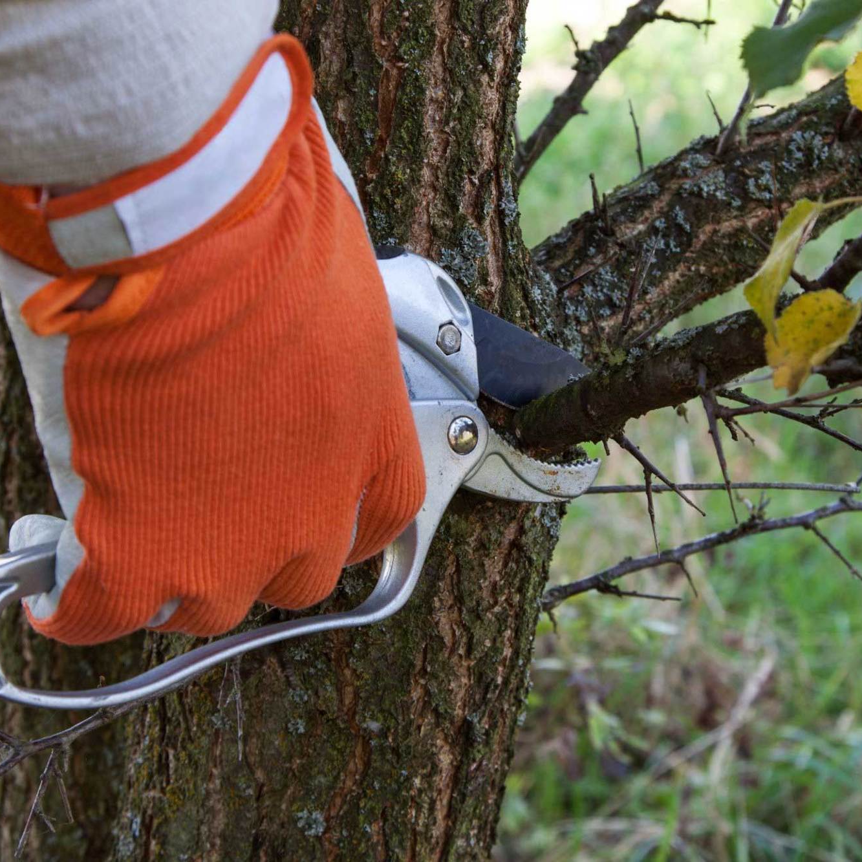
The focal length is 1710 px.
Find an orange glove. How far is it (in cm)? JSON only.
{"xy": [205, 373], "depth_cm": 44.8}
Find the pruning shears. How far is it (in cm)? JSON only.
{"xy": [448, 453], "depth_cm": 55.1}
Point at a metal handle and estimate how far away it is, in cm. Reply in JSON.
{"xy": [172, 673], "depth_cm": 51.3}
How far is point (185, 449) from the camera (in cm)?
45.5
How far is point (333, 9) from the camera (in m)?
0.566
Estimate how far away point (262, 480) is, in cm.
47.3
